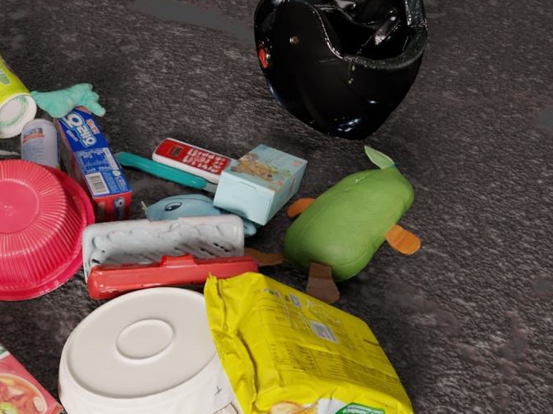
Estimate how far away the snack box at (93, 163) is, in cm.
103.9
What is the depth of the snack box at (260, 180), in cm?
100.9
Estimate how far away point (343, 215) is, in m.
0.90
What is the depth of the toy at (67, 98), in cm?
106.8
